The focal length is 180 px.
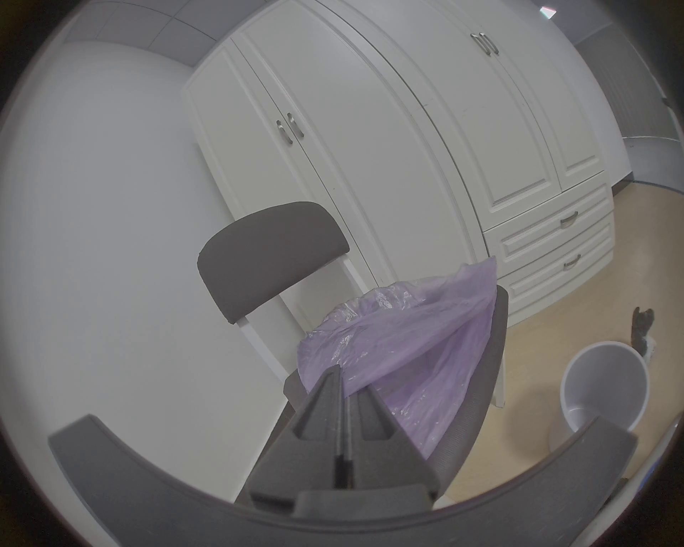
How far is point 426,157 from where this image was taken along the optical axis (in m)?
0.468

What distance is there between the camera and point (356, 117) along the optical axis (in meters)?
0.467

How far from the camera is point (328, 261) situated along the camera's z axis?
1.662 feet

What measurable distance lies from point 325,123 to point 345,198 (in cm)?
26.1

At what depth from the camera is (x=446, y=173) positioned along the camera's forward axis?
1.546 feet

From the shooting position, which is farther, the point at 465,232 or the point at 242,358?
the point at 242,358

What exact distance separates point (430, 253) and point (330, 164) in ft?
1.428

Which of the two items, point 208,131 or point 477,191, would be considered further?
point 208,131

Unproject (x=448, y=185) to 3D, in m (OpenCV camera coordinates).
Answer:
(0.324, -0.271, 0.482)

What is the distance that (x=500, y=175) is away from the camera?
42.6 cm

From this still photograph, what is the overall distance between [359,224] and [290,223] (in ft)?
0.758

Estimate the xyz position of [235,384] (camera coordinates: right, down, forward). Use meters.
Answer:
(-0.431, 0.445, 0.617)

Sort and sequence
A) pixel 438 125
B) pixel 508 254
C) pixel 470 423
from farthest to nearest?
pixel 508 254 > pixel 438 125 > pixel 470 423

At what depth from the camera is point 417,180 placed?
50.0 cm

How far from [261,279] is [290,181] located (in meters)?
0.384

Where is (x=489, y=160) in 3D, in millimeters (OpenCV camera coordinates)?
(457, -355, 419)

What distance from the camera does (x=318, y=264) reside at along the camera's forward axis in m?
0.482

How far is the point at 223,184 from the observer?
0.640 metres

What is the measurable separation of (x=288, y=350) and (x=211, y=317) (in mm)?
437

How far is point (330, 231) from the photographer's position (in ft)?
1.709

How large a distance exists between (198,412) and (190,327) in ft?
1.016

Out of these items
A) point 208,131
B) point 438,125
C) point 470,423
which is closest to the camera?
point 470,423
